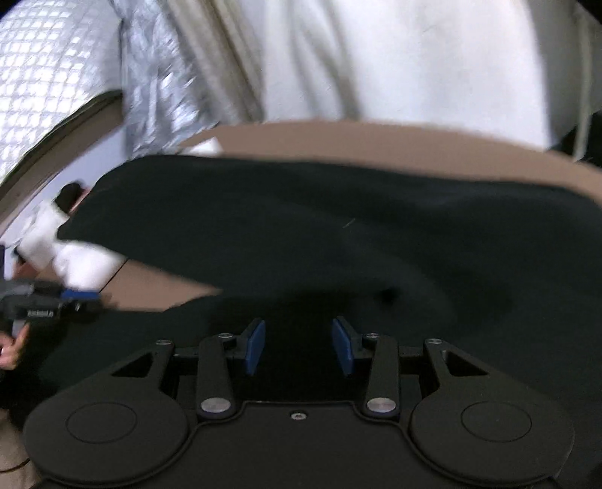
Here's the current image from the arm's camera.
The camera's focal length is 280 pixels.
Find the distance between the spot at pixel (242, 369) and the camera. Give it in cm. 9.2 centimeters
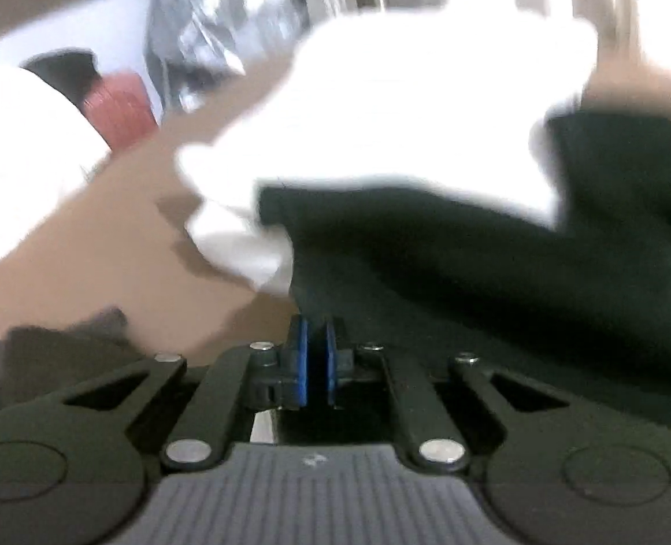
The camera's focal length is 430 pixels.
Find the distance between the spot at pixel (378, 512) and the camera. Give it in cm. 5.4 centimeters
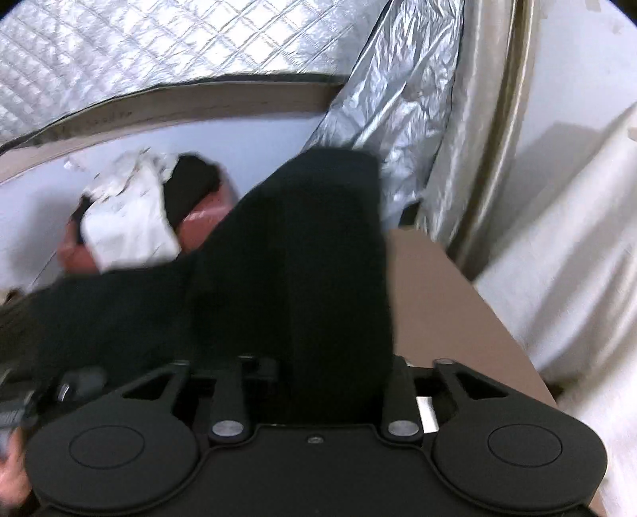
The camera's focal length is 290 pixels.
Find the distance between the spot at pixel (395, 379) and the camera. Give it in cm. 8.0 centimeters
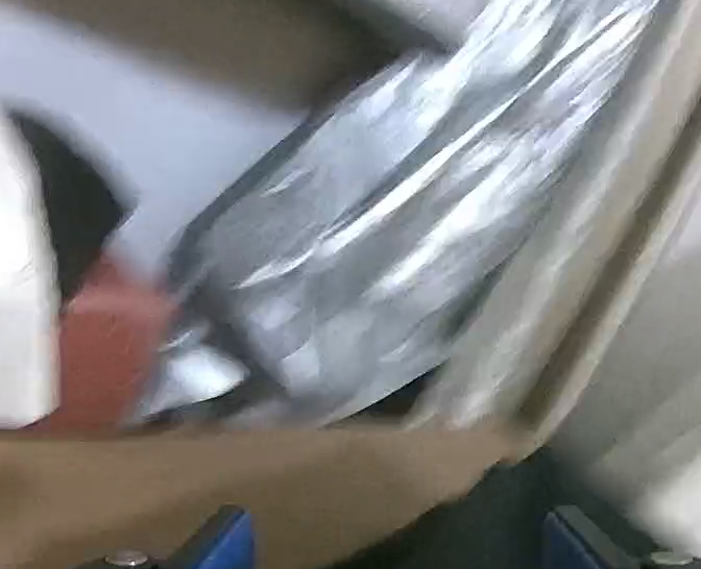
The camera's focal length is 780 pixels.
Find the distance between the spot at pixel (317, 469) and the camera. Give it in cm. 53.6 centimeters
